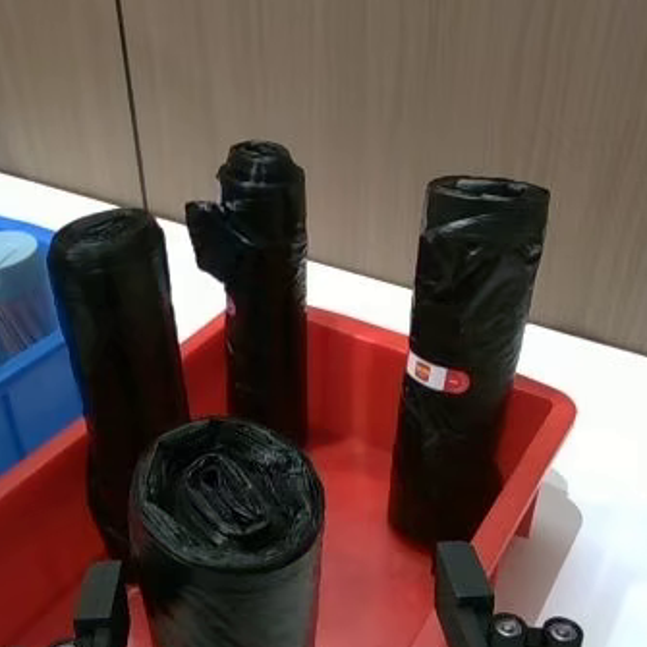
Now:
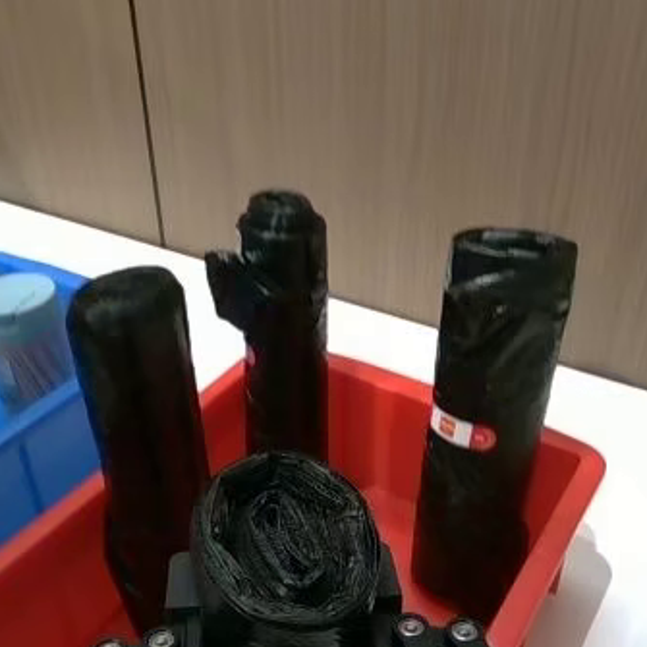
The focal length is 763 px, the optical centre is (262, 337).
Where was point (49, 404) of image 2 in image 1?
[30, 356]
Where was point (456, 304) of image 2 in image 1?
[431, 247]
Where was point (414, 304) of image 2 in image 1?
[394, 266]
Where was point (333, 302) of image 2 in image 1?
[315, 263]
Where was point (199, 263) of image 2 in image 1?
[182, 228]
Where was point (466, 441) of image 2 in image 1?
[440, 385]
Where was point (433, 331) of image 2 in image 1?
[411, 284]
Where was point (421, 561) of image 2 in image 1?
[397, 506]
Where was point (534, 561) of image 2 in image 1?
[504, 504]
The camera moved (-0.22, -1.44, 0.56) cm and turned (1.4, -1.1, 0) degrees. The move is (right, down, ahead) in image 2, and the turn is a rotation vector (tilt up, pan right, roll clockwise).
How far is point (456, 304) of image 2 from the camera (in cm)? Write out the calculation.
Same point in image 1: (431, 247)
Lens distortion: small
With the camera's turn undone = (431, 247) rotated by (-1.4, 1.1, 0) degrees = (446, 265)
Shift in y = 265 - 304 = -39 px
Pixels from centre = 265 - 337 = -72 px
Depth = (focal length * move down - pixels from centre * move ahead) / shift = (763 * (-1.44) - (-72) * 0.56) / (-39) = (-1098.72 - (-40.32)) / (-39) = -1058.4 / (-39) = 27.1 cm
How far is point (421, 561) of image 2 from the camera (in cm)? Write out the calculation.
Same point in image 1: (397, 506)
Lens distortion: small
With the camera's turn undone = (397, 506) rotated by (-1.4, 1.1, 0) degrees = (413, 526)
Shift in y = 526 - 561 = -35 px
Pixels from centre = 526 - 337 = 189 px
Depth = (focal length * move down - pixels from centre * move ahead) / shift = (763 * (-1.44) - 189 * 0.56) / (-35) = (-1098.72 - 105.84) / (-35) = -1204.56 / (-35) = 34.4 cm
